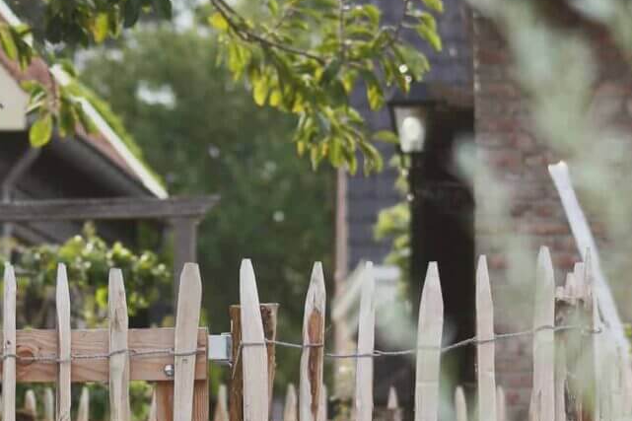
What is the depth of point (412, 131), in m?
21.828
